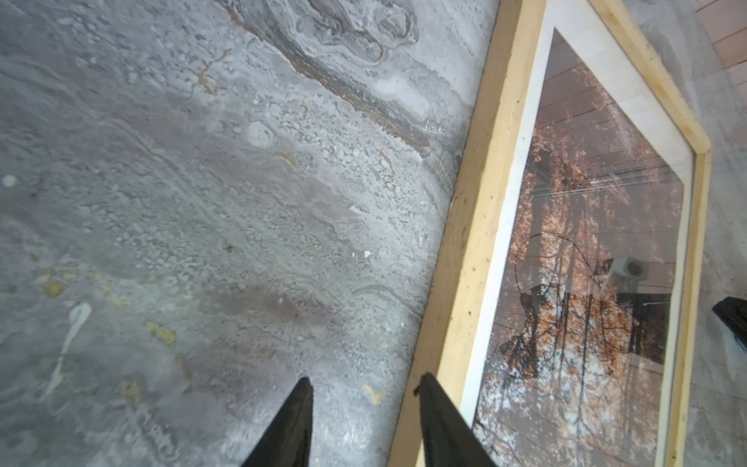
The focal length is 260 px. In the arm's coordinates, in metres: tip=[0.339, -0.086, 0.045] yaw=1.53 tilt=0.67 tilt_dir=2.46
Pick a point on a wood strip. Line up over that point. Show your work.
Wood strip: pixel (444, 346)
Where the gripper would land: (332, 359)
Gap right in the image: about 0.051 m
Gap up in the image: about 0.004 m
Image right, in the arm's axes = (cos(yaw), sin(yaw)) = (cos(1.53), sin(1.53)) = (0.041, 0.999)
Image up, in the arm's axes = (-sin(yaw), cos(yaw)) = (-0.999, 0.041)
Move = gap right * image right + gap up * image up = 0.051 * (0.041, 0.999) + 0.004 * (-0.999, 0.041) = (-0.002, 0.051) m
New position = tip + move = (0.339, -0.086) + (-0.002, 0.051) = (0.337, -0.035) m
Distance to move = sqrt((-0.002)^2 + 0.051^2) = 0.051 m
Lined up before the move (within 0.02 m)? 0.051 >= 0.02, so no
